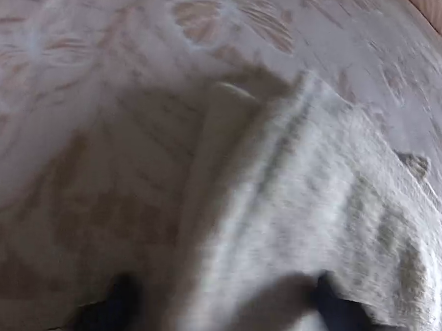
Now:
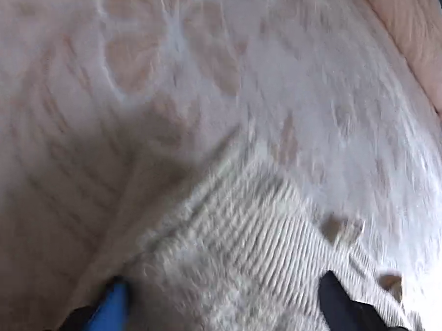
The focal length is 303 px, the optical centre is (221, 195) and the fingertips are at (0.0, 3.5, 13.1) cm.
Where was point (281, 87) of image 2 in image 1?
[330, 49]
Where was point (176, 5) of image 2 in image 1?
out of view
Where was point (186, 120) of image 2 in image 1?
[252, 64]
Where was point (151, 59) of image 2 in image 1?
[212, 21]
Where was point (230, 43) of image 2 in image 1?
[277, 13]
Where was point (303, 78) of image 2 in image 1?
[349, 44]
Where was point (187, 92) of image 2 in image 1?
[249, 45]
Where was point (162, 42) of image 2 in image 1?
[219, 10]
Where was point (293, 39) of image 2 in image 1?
[332, 13]
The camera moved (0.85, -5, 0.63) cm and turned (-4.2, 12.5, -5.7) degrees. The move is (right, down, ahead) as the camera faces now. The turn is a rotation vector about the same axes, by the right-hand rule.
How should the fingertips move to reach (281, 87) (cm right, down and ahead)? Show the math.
Match in image 1: (330, 49)
Lens distortion: too large to triangulate
Estimated depth ≈ 23.1 cm
Right of the camera ≈ 4.8 cm
Down from the camera ≈ -8.8 cm
Offset = (right, down, depth) - fingertips = (4.8, -8.8, 23.1) - (0.0, 3.5, 13.1) = (4.8, -12.3, 10.0) cm
Between the fingers? no
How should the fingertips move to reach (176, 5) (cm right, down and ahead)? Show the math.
Match in image 1: out of view, so can't triangulate
Estimated depth ≈ 17.0 cm
Right of the camera ≈ -3.0 cm
Down from the camera ≈ -12.6 cm
Offset = (right, down, depth) - fingertips = (-3.0, -12.6, 17.0) - (0.0, 3.5, 13.1) = (-3.0, -16.1, 3.9) cm
Between the fingers? no
